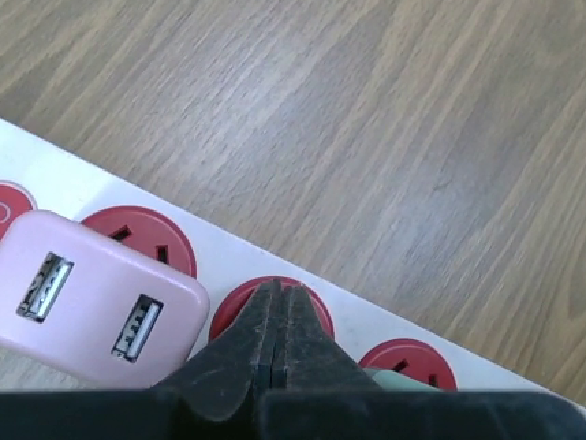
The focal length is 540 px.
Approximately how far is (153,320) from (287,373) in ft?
0.099

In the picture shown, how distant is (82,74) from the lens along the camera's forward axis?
177 millimetres

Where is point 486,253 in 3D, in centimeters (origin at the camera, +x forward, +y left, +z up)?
(20.7, -7.6, -1.3)

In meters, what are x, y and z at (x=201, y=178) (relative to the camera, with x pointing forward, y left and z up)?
(0.183, 0.031, 0.014)

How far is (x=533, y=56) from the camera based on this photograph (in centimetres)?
22.2

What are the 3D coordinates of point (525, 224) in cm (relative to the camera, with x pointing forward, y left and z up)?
(21.2, -9.4, -0.2)

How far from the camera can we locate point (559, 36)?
0.227 m

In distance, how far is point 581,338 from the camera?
0.213 metres

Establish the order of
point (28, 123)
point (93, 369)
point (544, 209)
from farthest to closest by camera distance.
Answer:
point (544, 209) > point (28, 123) > point (93, 369)

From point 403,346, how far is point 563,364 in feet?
0.301

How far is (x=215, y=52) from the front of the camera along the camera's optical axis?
18.9 centimetres

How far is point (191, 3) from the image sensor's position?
188 millimetres

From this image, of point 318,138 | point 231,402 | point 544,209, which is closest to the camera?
point 231,402

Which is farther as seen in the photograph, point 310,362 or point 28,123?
point 28,123

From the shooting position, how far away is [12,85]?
17.1cm

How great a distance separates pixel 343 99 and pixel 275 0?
0.142 ft

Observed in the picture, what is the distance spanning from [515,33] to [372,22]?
0.064 metres

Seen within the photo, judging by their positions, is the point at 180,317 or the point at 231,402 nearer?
the point at 231,402

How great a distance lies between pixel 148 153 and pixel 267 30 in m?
0.062

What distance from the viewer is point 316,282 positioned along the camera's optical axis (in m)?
0.159

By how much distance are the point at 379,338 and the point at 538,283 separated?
8.9 centimetres

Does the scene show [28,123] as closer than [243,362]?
No

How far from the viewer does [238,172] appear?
7.32 inches
